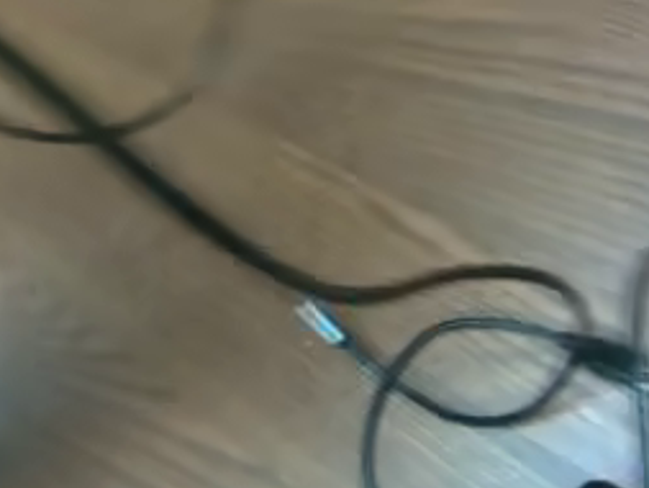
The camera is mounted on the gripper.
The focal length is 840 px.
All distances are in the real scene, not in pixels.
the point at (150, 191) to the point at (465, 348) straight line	23 cm
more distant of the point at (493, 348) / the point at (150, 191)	the point at (150, 191)
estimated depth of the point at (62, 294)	55 cm
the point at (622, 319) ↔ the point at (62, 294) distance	34 cm
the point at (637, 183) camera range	43 cm
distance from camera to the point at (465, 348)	44 cm
